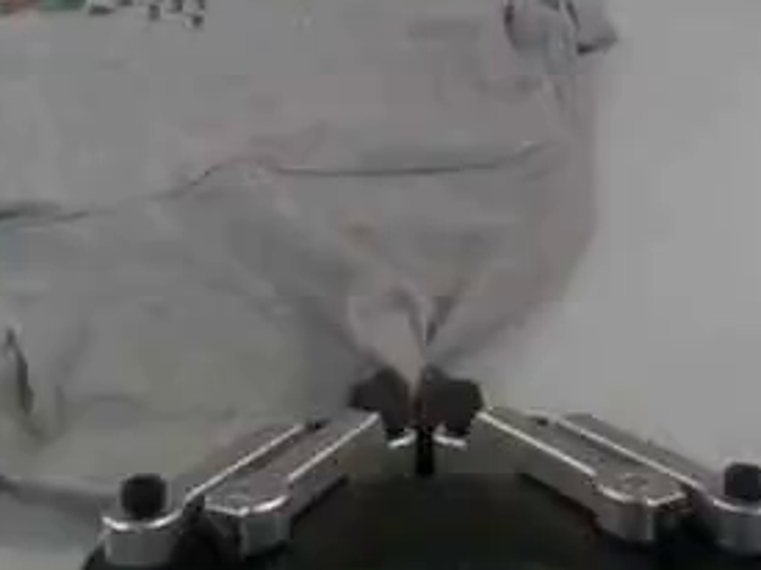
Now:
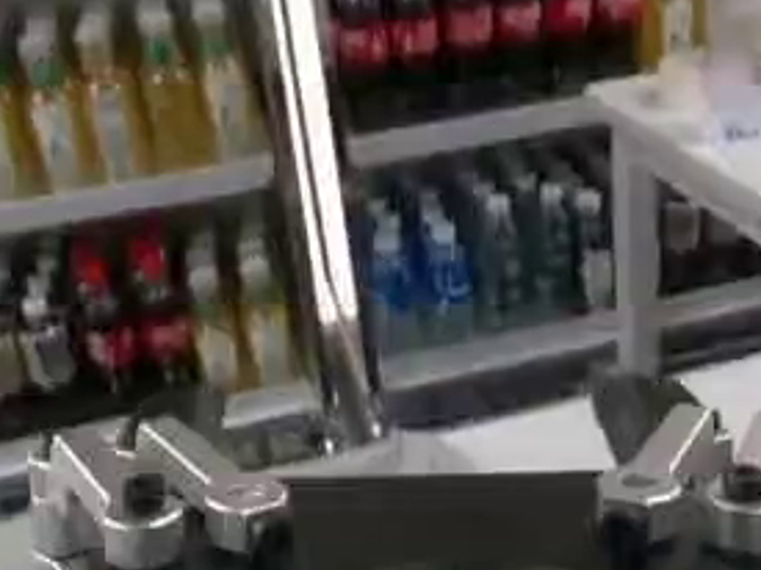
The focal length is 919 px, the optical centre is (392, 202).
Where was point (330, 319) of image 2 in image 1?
out of view
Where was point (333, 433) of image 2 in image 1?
hidden
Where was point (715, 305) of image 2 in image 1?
out of view
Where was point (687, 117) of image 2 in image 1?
out of view
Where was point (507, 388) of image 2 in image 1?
hidden
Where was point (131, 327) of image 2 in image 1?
out of view
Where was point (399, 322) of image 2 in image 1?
out of view
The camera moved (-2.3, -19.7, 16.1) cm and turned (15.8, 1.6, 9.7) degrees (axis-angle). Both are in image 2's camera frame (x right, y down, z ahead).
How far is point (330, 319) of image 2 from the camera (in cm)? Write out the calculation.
Match in image 1: out of view, so can't triangulate
Estimated depth ≈ 117.9 cm
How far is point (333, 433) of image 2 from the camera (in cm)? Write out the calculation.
Match in image 1: hidden, so can't triangulate
Estimated depth ≈ 125.9 cm
